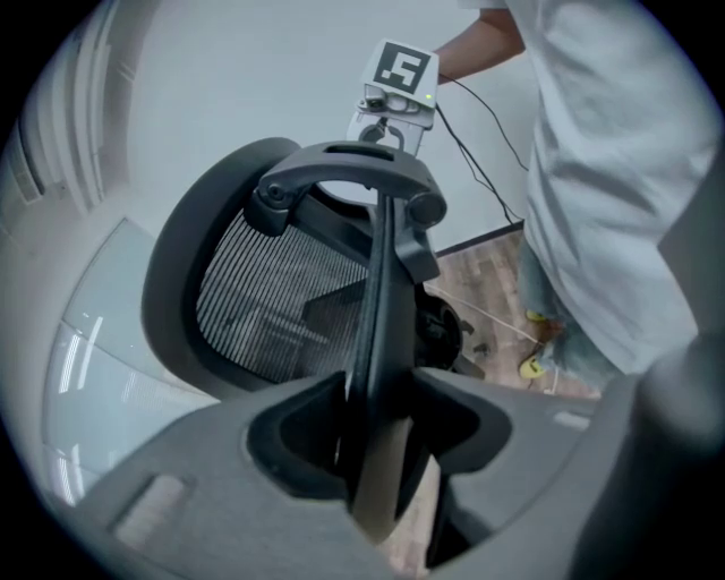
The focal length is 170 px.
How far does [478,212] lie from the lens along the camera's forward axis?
0.991m

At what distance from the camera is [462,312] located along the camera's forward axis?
994 millimetres

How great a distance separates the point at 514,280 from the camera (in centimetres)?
86.4

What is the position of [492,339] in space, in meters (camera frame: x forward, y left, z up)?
(0.810, -0.676, -0.282)

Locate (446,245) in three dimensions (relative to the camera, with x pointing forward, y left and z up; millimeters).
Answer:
(1222, -587, 330)

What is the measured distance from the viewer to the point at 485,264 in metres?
1.037

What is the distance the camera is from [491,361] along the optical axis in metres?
0.760

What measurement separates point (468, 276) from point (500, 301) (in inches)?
10.92

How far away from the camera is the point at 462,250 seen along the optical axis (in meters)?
1.197

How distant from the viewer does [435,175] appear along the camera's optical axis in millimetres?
842

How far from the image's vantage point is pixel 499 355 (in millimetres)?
750

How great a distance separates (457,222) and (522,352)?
0.901 m

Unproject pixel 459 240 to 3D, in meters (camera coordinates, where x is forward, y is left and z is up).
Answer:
(1.181, -0.673, 0.360)

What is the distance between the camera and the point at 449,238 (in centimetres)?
117.4

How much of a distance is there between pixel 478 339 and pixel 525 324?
0.272 metres
